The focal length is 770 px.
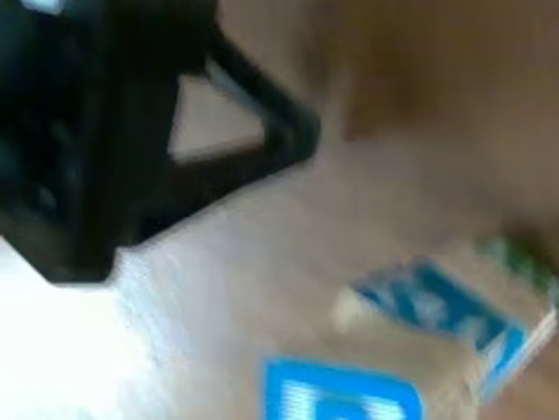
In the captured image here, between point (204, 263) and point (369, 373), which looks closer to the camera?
point (369, 373)

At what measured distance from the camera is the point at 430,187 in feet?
0.811

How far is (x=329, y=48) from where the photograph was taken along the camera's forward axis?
260 mm

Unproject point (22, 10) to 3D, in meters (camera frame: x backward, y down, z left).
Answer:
(-0.171, -0.046, 0.059)

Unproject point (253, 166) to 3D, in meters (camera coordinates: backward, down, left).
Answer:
(-0.232, -0.013, 0.008)

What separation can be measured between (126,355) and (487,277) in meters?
0.170

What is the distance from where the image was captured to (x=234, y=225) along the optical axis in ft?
0.933

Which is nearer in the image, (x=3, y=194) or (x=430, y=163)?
(x=3, y=194)

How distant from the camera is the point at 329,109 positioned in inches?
10.31

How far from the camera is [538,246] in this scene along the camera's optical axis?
0.233 meters

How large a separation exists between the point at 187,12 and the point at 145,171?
3.6cm

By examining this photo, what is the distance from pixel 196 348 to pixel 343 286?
70 mm

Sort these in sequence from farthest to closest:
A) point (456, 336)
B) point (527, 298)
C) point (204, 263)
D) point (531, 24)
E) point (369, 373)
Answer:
1. point (204, 263)
2. point (531, 24)
3. point (527, 298)
4. point (456, 336)
5. point (369, 373)

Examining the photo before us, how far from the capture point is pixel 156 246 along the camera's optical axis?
0.994ft

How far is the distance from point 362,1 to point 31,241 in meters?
0.137

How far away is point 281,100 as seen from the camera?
0.232 meters

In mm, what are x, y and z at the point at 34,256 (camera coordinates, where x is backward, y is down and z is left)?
(-172, 11, 57)

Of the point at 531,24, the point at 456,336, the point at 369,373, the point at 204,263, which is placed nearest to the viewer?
the point at 369,373

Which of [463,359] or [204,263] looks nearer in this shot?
[463,359]

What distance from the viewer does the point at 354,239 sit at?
10.28 inches

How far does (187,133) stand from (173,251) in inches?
1.84

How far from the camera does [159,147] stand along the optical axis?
171 mm

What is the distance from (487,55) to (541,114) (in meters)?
0.024
